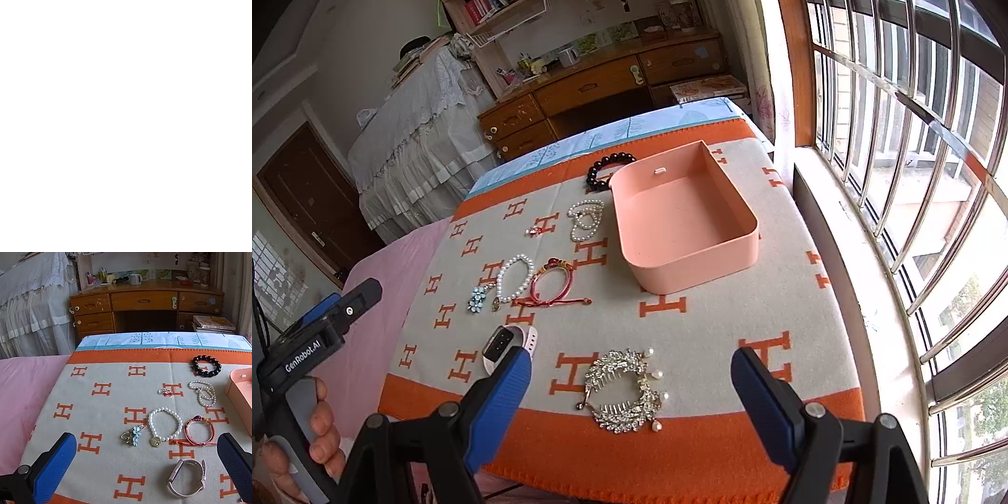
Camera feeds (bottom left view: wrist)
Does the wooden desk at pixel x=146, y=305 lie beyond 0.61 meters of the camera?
yep
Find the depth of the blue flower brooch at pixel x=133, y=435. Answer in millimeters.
294
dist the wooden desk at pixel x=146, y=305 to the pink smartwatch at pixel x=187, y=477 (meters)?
1.164
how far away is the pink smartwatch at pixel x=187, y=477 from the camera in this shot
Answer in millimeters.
226
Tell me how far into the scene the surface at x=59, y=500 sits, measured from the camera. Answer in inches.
8.6
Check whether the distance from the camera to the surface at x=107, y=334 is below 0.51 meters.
nope
